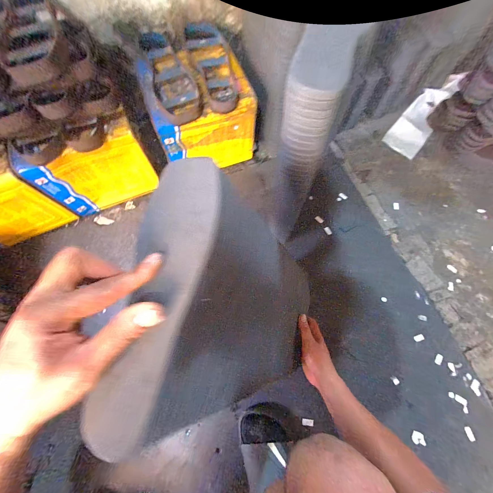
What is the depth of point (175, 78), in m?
0.523
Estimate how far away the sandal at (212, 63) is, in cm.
56.0
